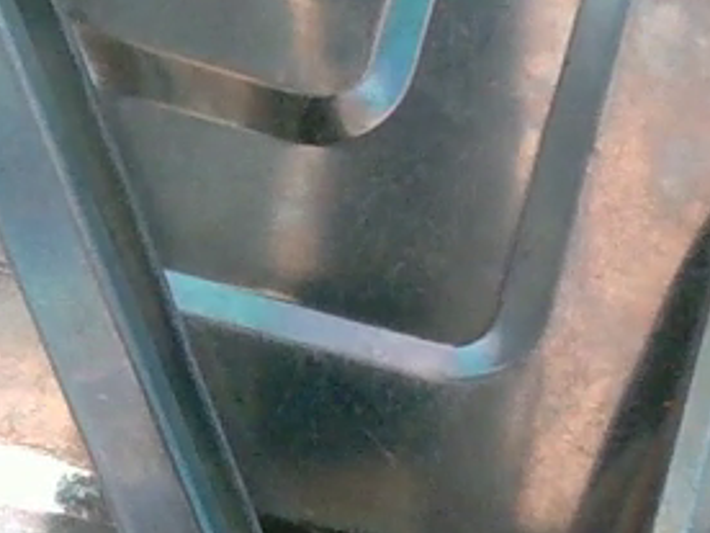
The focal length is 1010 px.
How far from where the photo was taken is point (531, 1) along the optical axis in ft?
0.38

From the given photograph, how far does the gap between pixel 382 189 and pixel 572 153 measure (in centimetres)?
2.2

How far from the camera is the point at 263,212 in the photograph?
111 millimetres

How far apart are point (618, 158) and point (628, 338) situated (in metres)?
0.02

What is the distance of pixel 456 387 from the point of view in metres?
0.11

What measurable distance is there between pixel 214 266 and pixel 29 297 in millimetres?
26

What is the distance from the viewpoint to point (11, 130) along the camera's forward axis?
89mm

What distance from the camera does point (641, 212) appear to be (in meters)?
0.11

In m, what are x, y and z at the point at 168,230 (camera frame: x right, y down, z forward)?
(-0.019, -0.004, 0.111)

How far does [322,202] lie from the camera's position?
0.11 meters

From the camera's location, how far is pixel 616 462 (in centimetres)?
11.0

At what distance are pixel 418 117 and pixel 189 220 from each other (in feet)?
0.09

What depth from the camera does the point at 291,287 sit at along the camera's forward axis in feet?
0.36

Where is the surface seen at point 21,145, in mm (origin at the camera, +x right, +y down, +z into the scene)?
(-27, -10, 89)

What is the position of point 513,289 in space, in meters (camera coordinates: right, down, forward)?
(0.018, 0.003, 0.112)

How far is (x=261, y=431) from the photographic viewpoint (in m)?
0.11

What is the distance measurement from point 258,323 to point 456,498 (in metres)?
0.03

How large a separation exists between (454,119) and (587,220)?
0.062ft
